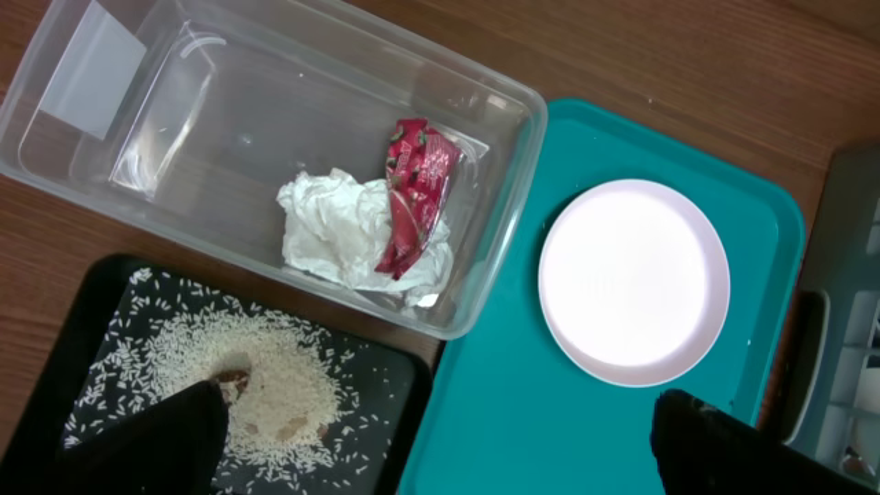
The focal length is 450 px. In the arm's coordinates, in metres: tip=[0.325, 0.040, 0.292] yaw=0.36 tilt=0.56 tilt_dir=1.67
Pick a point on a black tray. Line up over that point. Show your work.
Black tray: at (35, 446)
Going straight down, the gripper lands at: (388, 322)
Error right in the picture ≈ -0.262 m
Error up in the picture ≈ -0.096 m
Picture right, in the arm's axes = (cos(yaw), sin(yaw)) = (cos(0.36), sin(0.36)) = (0.936, 0.352)
Picture up, in the arm's axes = (-sin(yaw), cos(yaw)) = (-0.352, 0.936)
Move = error right × picture right + error up × picture up = -0.262 × (0.936, 0.352) + (-0.096) × (-0.352, 0.936) = (-0.211, -0.182) m
Target = tip + move = (0.325, 0.040) + (-0.211, -0.182) = (0.114, -0.142) m
Length of the move = √((-0.211)² + (-0.182)²) = 0.279 m
Lined up before the move (within 0.02 m)? 0.279 ≥ 0.02, so no
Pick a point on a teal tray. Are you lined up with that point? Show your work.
Teal tray: at (532, 431)
Going straight down, the gripper lands at: (388, 322)
Error right in the picture ≈ 0.133 m
Error up in the picture ≈ -0.101 m
Picture right, in the arm's axes = (cos(yaw), sin(yaw)) = (cos(0.36), sin(0.36)) = (0.936, 0.352)
Picture up, in the arm's axes = (-sin(yaw), cos(yaw)) = (-0.352, 0.936)
Move = error right × picture right + error up × picture up = 0.133 × (0.936, 0.352) + (-0.101) × (-0.352, 0.936) = (0.160, -0.048) m
Target = tip + move = (0.325, 0.040) + (0.160, -0.048) = (0.485, -0.008) m
Length of the move = √(0.160² + (-0.048)²) = 0.167 m
Lined up (within 0.02 m)? 0.167 ≥ 0.02, so no
